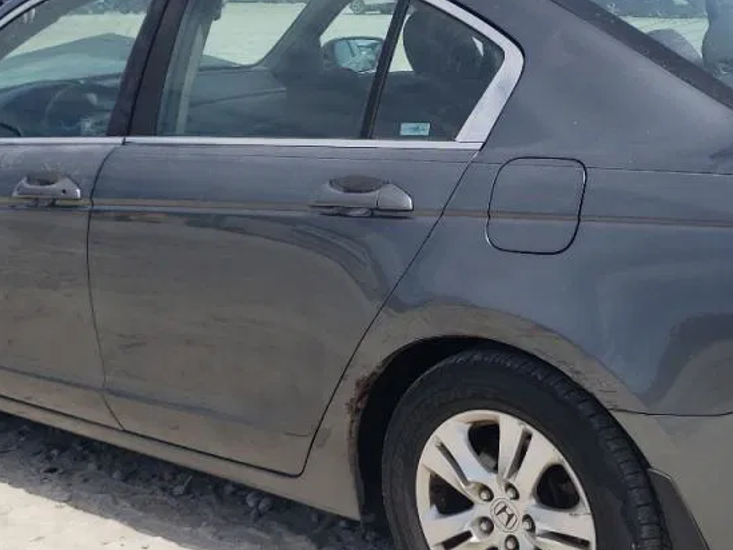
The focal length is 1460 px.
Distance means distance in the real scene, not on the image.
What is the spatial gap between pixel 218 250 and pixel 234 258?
0.06 meters

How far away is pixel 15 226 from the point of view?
4350 millimetres

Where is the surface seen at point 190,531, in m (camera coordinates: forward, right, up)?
(4.29, -0.51, -0.75)

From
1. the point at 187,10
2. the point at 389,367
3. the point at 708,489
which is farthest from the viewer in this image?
the point at 187,10

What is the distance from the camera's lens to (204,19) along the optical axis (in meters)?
4.06

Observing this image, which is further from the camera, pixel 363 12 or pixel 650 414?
pixel 363 12

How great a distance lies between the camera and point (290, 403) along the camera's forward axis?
366 centimetres

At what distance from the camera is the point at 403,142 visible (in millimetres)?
3437

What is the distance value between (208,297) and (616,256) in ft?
4.12

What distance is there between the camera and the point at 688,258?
2.85m

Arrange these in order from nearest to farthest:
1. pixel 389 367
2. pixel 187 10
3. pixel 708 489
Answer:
1. pixel 708 489
2. pixel 389 367
3. pixel 187 10

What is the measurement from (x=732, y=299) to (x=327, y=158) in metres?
1.17

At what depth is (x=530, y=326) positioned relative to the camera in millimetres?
3045

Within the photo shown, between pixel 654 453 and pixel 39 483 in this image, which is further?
pixel 39 483

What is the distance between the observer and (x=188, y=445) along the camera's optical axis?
401 cm

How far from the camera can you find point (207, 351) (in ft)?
12.6

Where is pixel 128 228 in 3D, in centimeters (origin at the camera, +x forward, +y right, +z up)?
(400, -64, 12)

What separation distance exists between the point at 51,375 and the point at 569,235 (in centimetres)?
193

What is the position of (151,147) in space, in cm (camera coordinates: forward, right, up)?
(402, -58, 35)

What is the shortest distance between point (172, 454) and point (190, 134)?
2.90 ft

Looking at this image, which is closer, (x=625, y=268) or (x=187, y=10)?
(x=625, y=268)

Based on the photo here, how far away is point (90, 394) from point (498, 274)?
5.25 feet

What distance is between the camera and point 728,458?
283 cm
